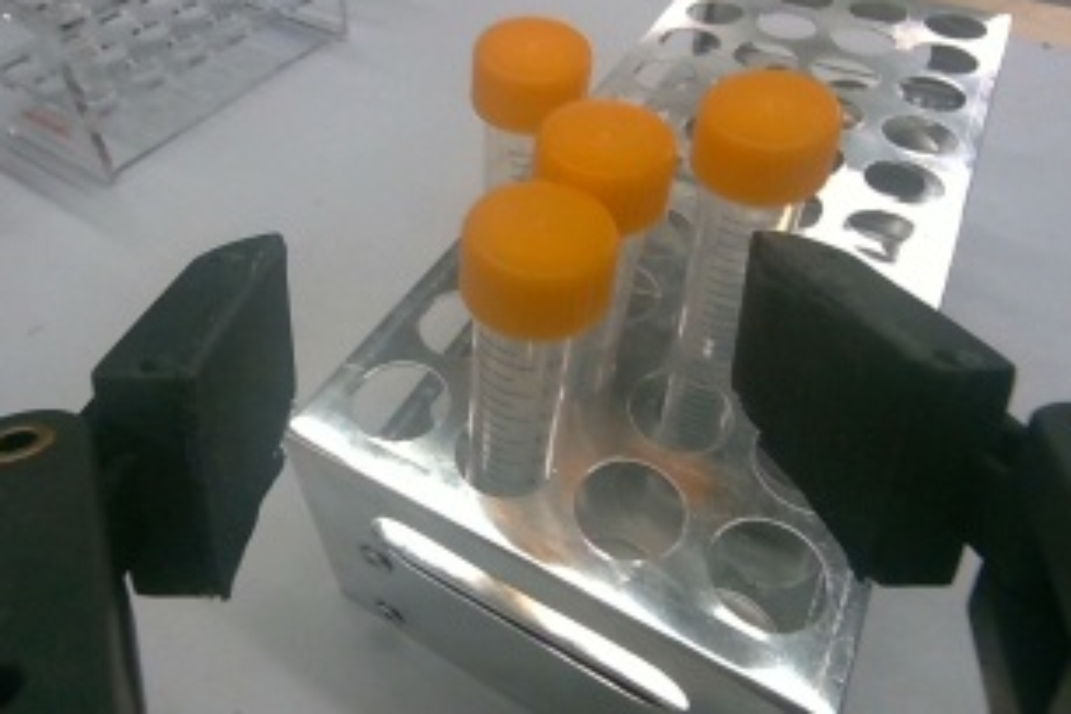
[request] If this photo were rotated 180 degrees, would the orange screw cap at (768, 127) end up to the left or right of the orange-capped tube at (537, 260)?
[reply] Left.
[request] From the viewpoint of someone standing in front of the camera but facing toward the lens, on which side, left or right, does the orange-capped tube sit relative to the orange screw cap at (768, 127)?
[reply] Right.
